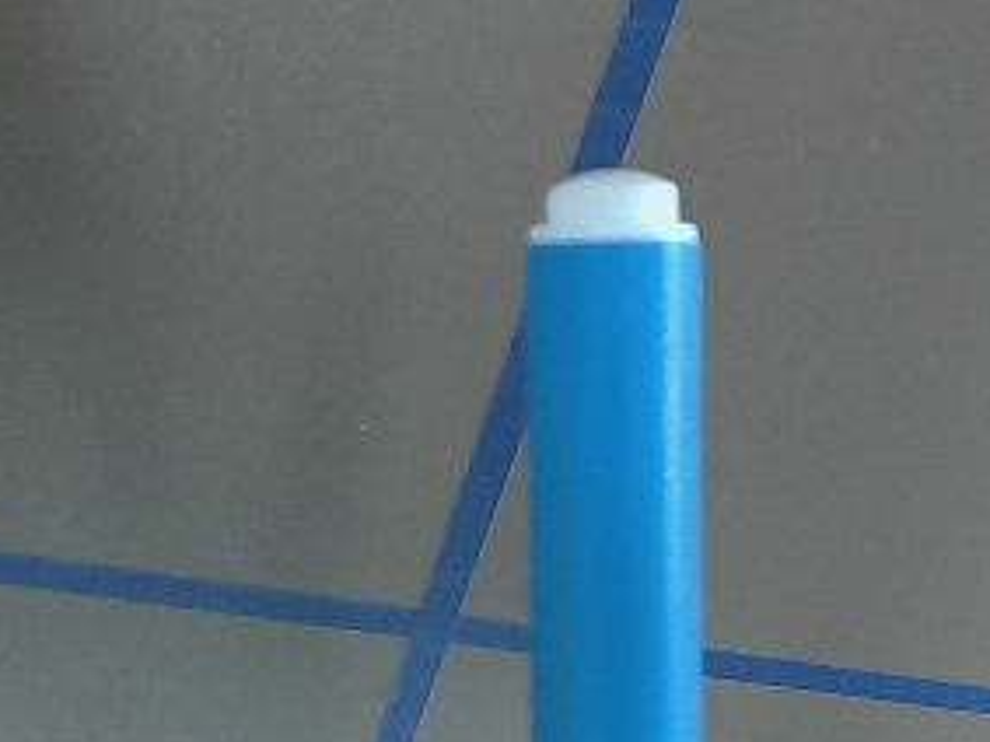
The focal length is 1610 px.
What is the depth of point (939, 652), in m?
0.426
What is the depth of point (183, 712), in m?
0.419
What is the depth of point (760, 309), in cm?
35.8
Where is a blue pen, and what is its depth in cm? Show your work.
Pixel: (617, 267)
Edges: (534, 644), (702, 643)
Size in pixels = √((702 - 534)² + (644 - 643)²) = 168 px
Real size ≈ 1.4 cm
Depth = focal length × real size / size in pixels = 1610 × 1.4 / 168 = 13.4 cm
